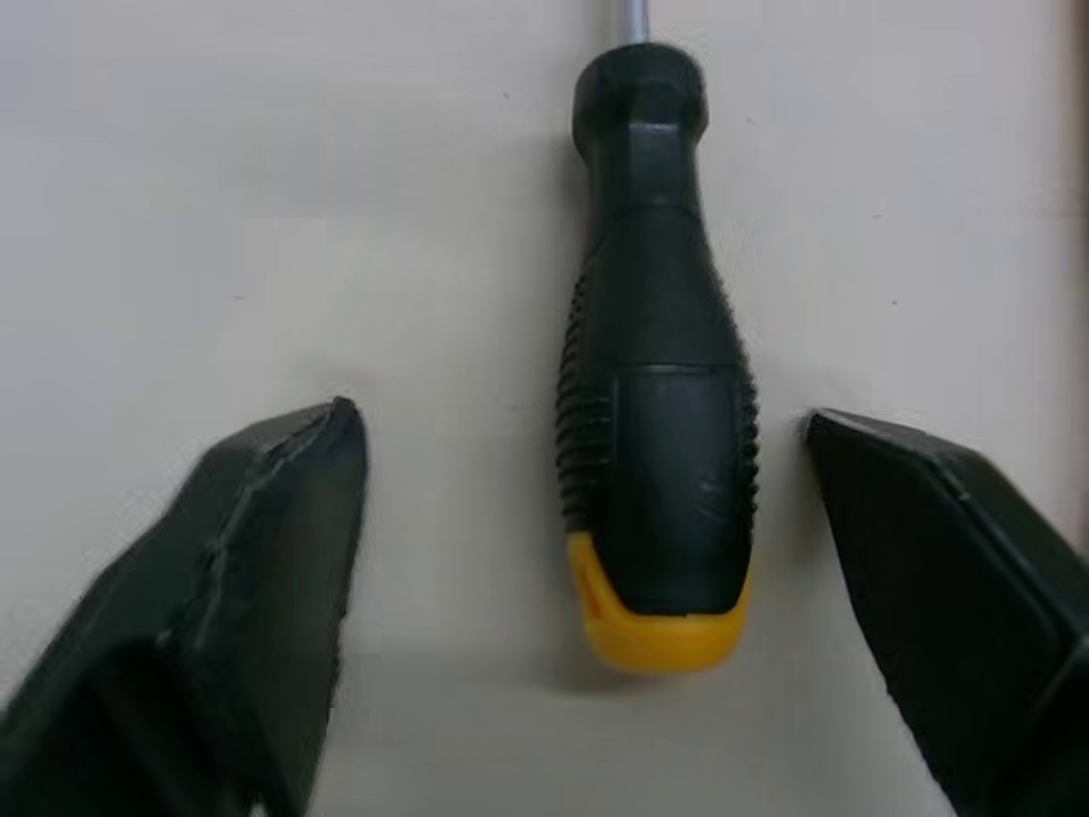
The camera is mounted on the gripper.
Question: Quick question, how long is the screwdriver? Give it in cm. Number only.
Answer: 8.7

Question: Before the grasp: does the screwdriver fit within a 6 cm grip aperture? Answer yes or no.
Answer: Yes.

